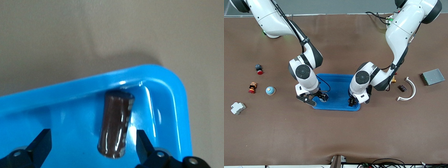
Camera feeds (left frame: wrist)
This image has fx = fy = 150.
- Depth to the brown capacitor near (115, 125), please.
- 0.137 metres.
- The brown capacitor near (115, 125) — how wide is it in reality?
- 0.024 metres.
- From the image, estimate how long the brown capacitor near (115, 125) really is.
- 0.065 metres.
